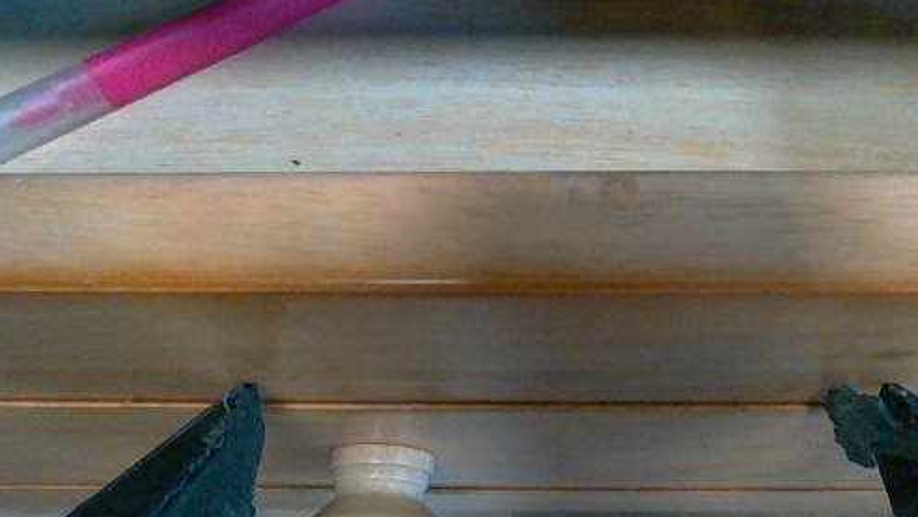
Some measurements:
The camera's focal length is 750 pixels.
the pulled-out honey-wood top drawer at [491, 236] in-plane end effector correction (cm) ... 0.8 to the left, 3.3 up
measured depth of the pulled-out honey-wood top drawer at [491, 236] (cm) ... 7.3
